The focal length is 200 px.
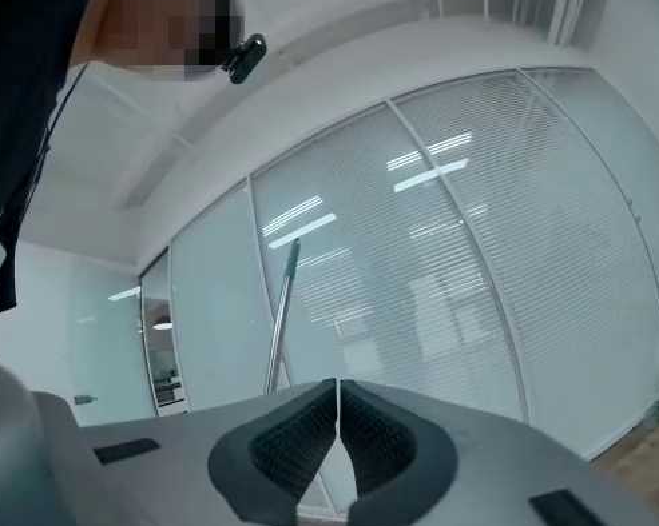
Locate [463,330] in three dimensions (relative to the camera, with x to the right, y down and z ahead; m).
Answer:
(0.515, 0.253, 0.660)

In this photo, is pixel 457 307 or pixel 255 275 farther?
pixel 255 275

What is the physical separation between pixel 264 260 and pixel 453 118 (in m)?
1.290

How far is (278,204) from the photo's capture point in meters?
1.143

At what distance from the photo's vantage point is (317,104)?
1226 mm

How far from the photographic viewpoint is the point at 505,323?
1.948 feet

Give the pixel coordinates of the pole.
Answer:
(280, 317)

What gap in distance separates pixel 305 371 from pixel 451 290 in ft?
2.423

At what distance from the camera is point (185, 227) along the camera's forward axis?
153.4 cm

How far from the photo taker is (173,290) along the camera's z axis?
4.709 ft

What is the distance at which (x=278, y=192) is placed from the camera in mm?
1167

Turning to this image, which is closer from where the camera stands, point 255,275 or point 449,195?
point 449,195

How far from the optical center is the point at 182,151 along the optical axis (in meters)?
1.818

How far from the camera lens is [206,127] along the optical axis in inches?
69.33

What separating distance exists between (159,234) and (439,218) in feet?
7.949

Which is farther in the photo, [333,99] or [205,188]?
[205,188]

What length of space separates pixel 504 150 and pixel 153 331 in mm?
3488

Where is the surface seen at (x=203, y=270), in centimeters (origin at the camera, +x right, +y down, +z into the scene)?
(-88.8, 4.1, 129.8)
